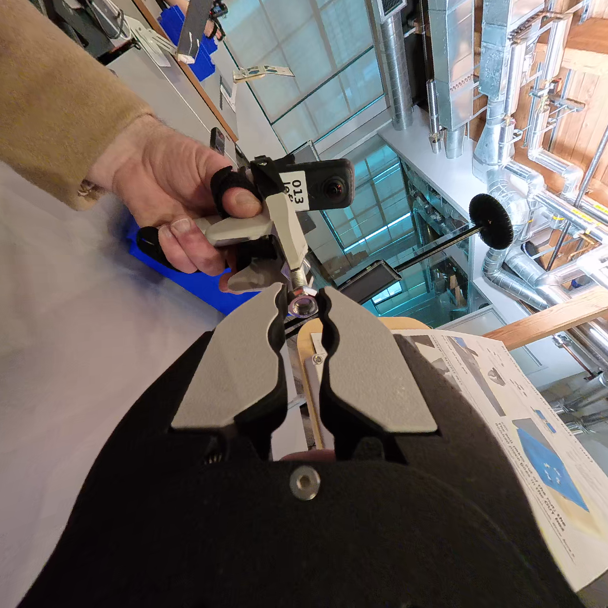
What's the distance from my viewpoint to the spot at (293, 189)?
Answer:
About 25.9 cm
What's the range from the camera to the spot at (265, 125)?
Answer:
About 446.7 cm
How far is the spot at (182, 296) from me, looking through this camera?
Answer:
About 41.4 cm
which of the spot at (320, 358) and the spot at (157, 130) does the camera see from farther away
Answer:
The spot at (320, 358)
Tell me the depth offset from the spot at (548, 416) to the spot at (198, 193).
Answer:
About -20.4 cm
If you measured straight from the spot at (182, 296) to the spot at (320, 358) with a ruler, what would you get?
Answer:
About 25.7 cm
